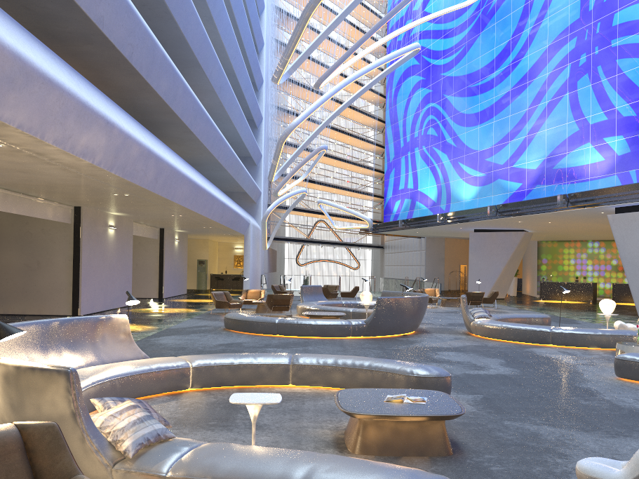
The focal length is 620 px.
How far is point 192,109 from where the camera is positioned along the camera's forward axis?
19272 mm

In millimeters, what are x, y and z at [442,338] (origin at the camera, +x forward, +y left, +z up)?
(14936, -2964, -2390)

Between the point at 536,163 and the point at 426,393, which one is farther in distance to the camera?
the point at 536,163

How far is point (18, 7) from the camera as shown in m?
12.6

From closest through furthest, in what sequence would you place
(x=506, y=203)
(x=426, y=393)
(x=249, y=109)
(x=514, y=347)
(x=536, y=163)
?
(x=426, y=393) → (x=514, y=347) → (x=536, y=163) → (x=506, y=203) → (x=249, y=109)

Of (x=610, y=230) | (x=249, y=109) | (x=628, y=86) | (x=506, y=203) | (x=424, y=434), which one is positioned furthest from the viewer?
(x=249, y=109)

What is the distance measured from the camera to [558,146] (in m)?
27.5

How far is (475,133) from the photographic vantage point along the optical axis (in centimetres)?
3406

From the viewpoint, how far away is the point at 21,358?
261 inches

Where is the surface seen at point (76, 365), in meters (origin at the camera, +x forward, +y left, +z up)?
(7.34, 2.90, -1.50)

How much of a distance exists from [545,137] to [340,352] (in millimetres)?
20210

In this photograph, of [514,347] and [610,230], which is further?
[610,230]

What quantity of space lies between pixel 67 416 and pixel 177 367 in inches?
157

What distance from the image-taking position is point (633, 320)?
2179 cm

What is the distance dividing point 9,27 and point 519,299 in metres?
32.8

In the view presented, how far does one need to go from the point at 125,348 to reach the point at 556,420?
5356 mm

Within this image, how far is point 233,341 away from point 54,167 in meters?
5.05

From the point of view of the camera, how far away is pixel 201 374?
26.4 feet

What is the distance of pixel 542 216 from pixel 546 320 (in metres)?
12.2

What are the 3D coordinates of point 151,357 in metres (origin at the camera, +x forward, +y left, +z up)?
(11.00, 2.99, -2.10)

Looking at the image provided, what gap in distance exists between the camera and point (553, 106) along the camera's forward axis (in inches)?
1100

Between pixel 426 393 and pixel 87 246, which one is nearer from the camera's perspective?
pixel 426 393

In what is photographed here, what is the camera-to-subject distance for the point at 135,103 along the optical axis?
1980cm
